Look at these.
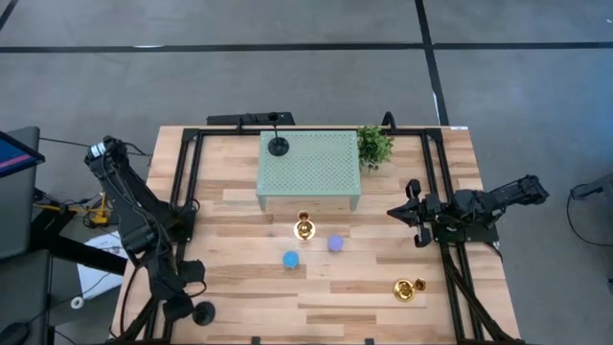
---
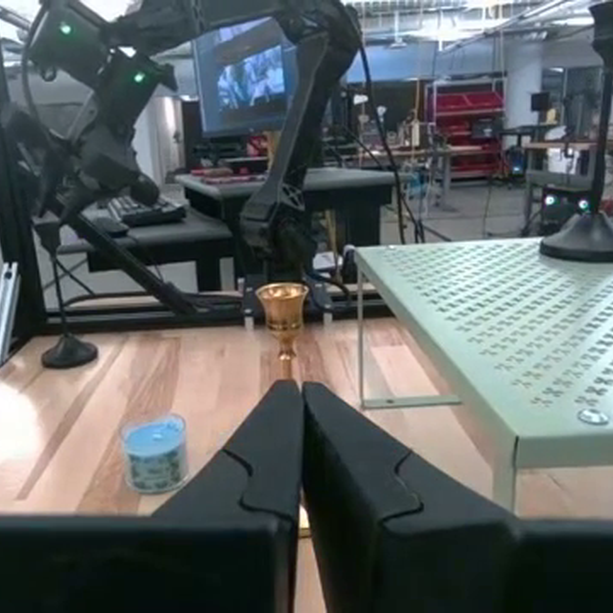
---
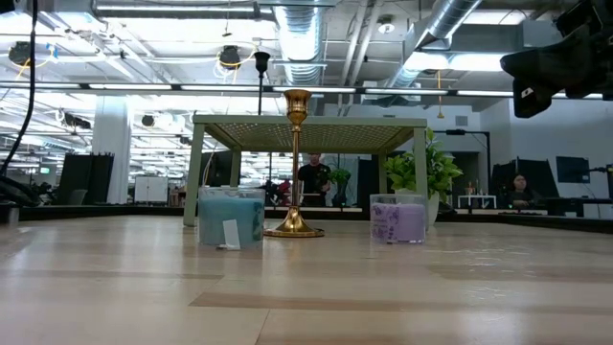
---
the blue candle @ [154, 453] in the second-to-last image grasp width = 4.5 centimetres
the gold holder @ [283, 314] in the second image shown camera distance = 33.1 centimetres
